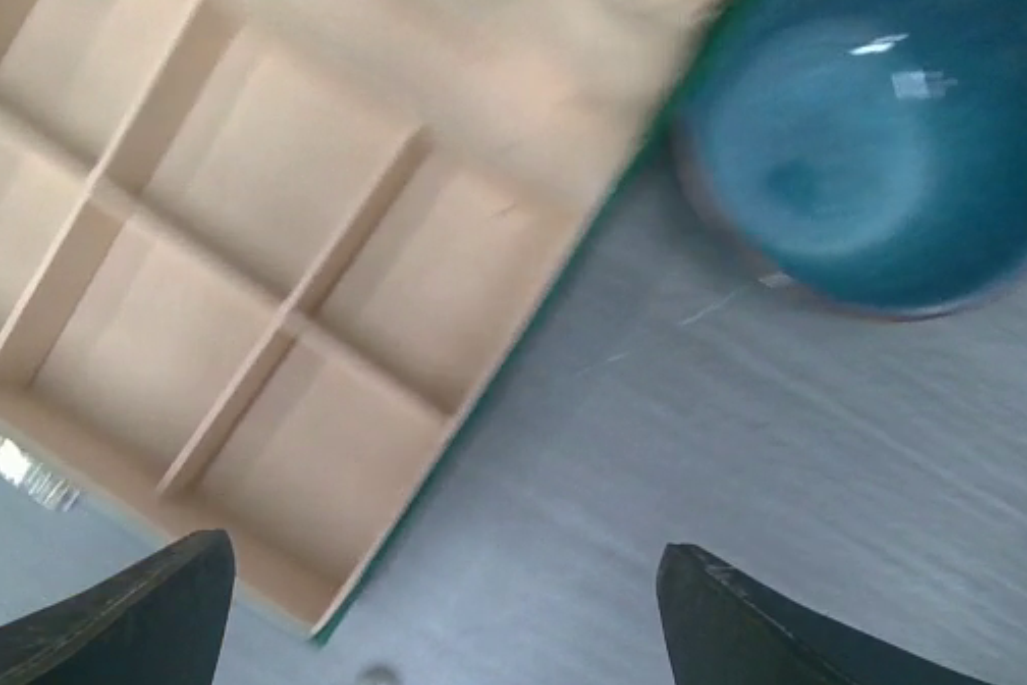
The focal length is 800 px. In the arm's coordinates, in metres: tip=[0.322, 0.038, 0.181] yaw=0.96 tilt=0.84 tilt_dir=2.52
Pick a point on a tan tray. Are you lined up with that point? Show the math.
Tan tray: at (223, 237)
Spot straight below the gripper: (445, 491)
Error right in the image: about -0.085 m
Error up in the image: about 0.097 m
Image right, in the arm's axes = (cos(yaw), sin(yaw)) = (cos(0.96), sin(0.96)) = (0.574, 0.819)
Image up, in the arm's axes = (-sin(yaw), cos(yaw)) = (-0.819, 0.574)
Move = error right * image right + error up * image up = -0.085 * (0.574, 0.819) + 0.097 * (-0.819, 0.574) = (-0.128, -0.014) m
Goal = tip + move = (0.322, 0.038) + (-0.128, -0.014) = (0.194, 0.024) m
Distance to move = sqrt((-0.128)^2 + (-0.014)^2) = 0.129 m
Lined up (within 0.02 m)? 0.129 >= 0.02, so no
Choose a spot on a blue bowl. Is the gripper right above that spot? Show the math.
Blue bowl: at (889, 131)
Spot straight below the gripper: (445, 491)
Error right in the image: about 0.164 m
Error up in the image: about 0.134 m
Image right, in the arm's axes = (cos(yaw), sin(yaw)) = (cos(0.96), sin(0.96)) = (0.574, 0.819)
Image up, in the arm's axes = (-sin(yaw), cos(yaw)) = (-0.819, 0.574)
Move = error right * image right + error up * image up = 0.164 * (0.574, 0.819) + 0.134 * (-0.819, 0.574) = (-0.016, 0.211) m
Goal = tip + move = (0.322, 0.038) + (-0.016, 0.211) = (0.306, 0.249) m
Distance to move = sqrt((-0.016)^2 + 0.211^2) = 0.212 m
Lined up (within 0.02 m)? 0.212 >= 0.02, so no
